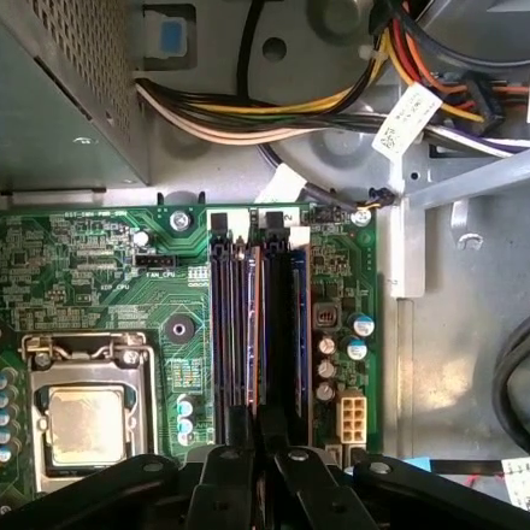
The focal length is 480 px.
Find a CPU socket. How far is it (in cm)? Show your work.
Location: (92, 380)
Edges: (32, 414), (154, 401)
Span in the image = sqrt((154 - 32)^2 + (414 - 401)^2) = 123 px
Real span ≈ 4.9 cm
Distance from the camera = focal length * real span / span in the image = 480 * 4.9 / 123 = 19.1 cm
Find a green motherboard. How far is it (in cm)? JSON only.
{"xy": [19, 349], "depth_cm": 19.1}
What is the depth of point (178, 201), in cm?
19.9
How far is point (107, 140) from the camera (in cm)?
12.5
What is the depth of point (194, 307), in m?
0.192
